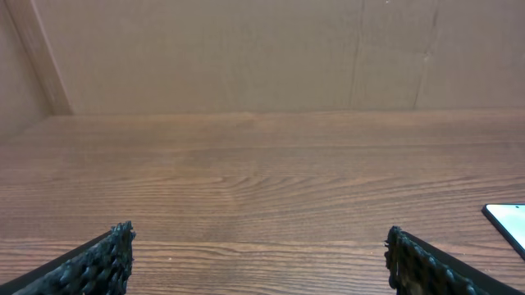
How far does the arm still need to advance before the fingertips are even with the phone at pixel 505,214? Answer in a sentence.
Depth-wise, along the approach, the phone at pixel 505,214 lies in front of the fingers by 17 centimeters.

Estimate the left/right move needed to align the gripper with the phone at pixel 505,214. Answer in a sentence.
The lateral shift required before the jaws line up with the phone at pixel 505,214 is 28 centimeters to the right.

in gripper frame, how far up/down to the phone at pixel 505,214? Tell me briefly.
It's 13 centimeters down in the gripper's frame.

